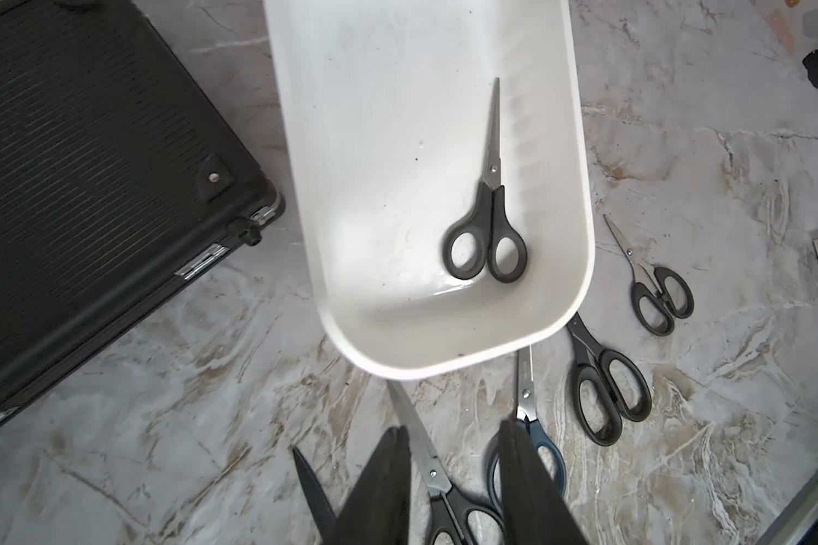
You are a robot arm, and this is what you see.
(1) Distance, please: fingertips to the scissors seen at (487,226). Measure in inches.
Solution: 7.5 in
(2) Distance from the end of the fingers to the black case seen at (103,187), please. Measure in inches.
Solution: 10.8 in
